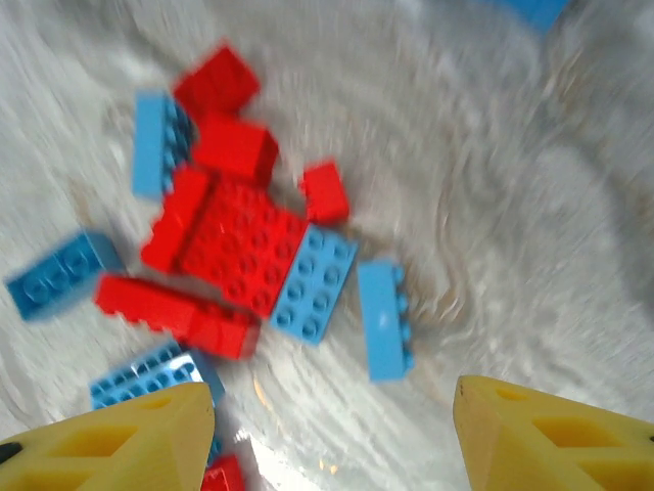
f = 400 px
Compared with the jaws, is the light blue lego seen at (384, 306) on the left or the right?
right
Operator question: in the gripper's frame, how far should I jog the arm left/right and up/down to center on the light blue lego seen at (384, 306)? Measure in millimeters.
right 30 mm; down 49 mm
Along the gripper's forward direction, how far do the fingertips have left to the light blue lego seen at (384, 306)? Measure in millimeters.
111 mm
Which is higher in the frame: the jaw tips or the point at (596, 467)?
the jaw tips
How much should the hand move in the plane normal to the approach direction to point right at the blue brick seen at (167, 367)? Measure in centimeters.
left 8.8 cm; down 7.9 cm
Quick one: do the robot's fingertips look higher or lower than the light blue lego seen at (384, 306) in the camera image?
lower
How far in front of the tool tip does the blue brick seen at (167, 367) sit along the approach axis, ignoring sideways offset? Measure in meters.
0.097 m
